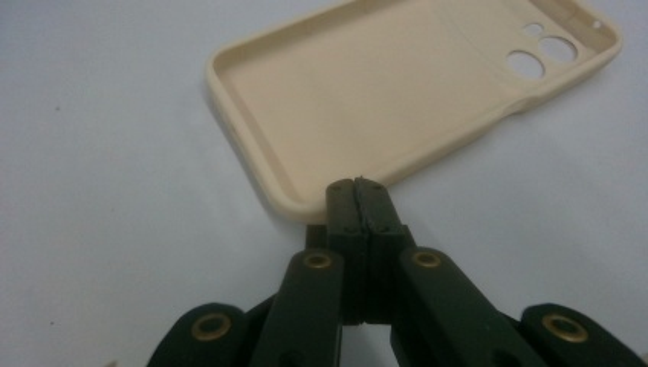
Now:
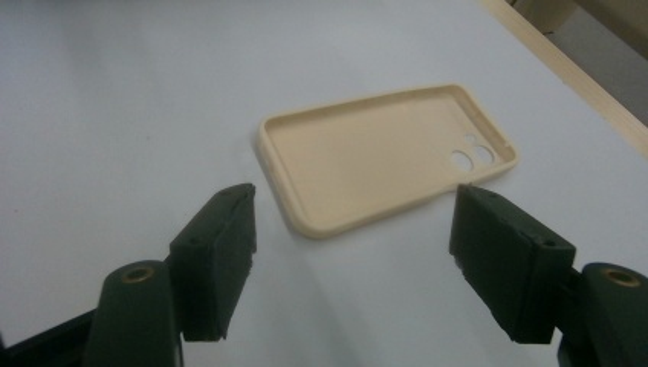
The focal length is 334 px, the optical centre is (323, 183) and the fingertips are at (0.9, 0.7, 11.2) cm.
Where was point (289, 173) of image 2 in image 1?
[260, 129]
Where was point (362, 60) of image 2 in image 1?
out of view
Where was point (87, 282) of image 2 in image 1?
out of view
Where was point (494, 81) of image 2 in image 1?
out of view
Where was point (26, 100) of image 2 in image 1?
out of view
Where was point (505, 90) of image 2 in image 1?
out of view
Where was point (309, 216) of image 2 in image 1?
[294, 190]
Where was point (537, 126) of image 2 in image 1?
out of view
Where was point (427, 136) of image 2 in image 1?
[466, 39]
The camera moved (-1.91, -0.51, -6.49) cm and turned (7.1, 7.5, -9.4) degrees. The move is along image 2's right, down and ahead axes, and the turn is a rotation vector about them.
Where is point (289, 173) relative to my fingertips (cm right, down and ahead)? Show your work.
Same point in image 1: (260, 129)
Lens distortion: small
Corrected for the turn = (260, 129) rotated by (-7.1, -7.5, 9.4) degrees = (221, 156)
Disparity in x = 221 - 289 = -68 px
Pixels from centre = 221 - 323 = -102 px
Depth = (focal length * move right - pixels from centre * move ahead) / disparity = (334 * (-1.91) - (-102) * (-6.49)) / (-68) = (-637.94 - 661.98) / (-68) = -1299.92 / (-68) = 19.1 cm
Right of the camera = (x - centre x) * depth / focal length = (289 - 323) * 19.1 / 334 = -1.9 cm
Down from the camera = (y - centre y) * depth / focal length = (173 - 183) * 19.1 / 334 = -0.6 cm
Offset = (right, down, depth) - fingertips = (-1.9, -0.6, 19.1) - (0.9, 0.7, 11.2) = (-2.8, -1.3, 7.9) cm
Between the fingers? no
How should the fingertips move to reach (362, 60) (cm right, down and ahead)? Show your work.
Same point in image 1: out of view, so can't triangulate
Depth ≈ 26.1 cm
Right of the camera = (x - centre x) * depth / focal length = (362 - 323) * 26.1 / 334 = 3.0 cm
Down from the camera = (y - centre y) * depth / focal length = (60 - 183) * 26.1 / 334 = -9.6 cm
Offset = (right, down, depth) - fingertips = (3.0, -9.6, 26.1) - (0.9, 0.7, 11.2) = (2.1, -10.3, 14.9) cm
Between the fingers? no
